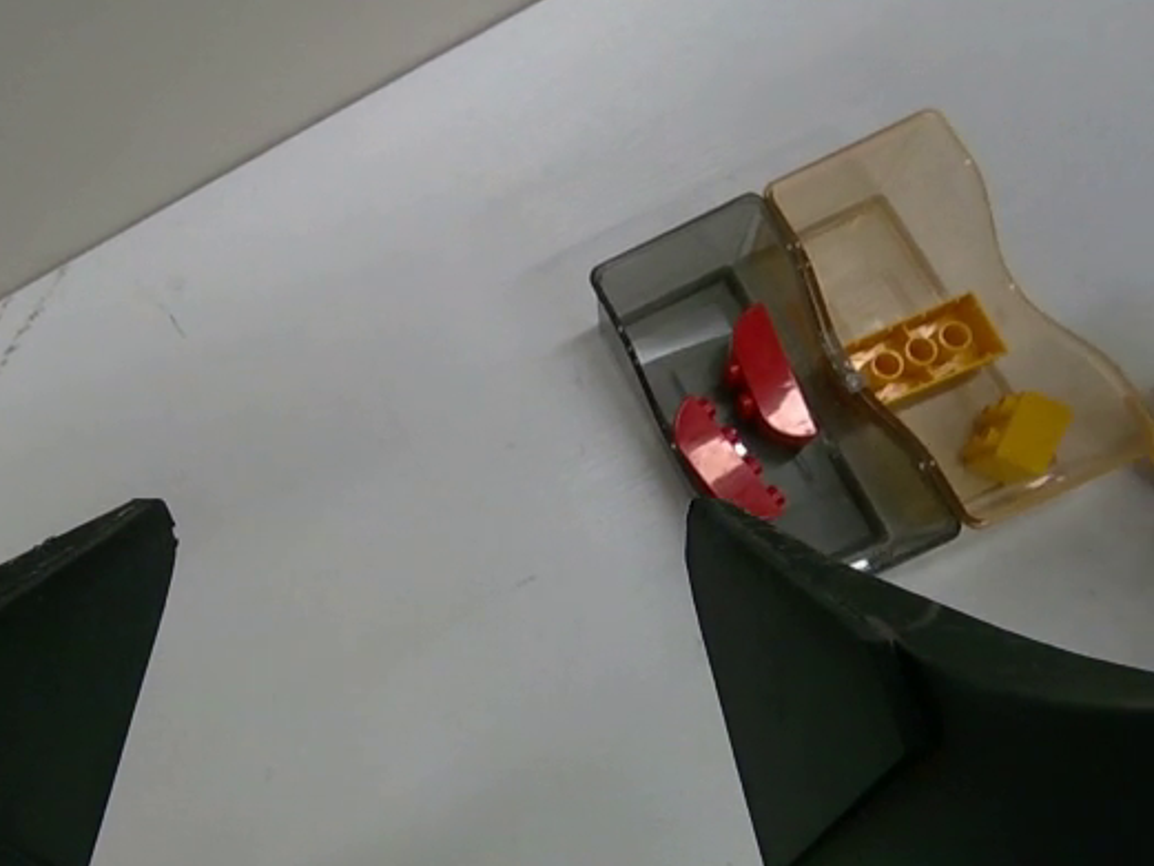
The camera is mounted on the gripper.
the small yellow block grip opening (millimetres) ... 36
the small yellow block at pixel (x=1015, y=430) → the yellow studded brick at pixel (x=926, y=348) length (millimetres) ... 49
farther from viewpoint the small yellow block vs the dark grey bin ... dark grey bin
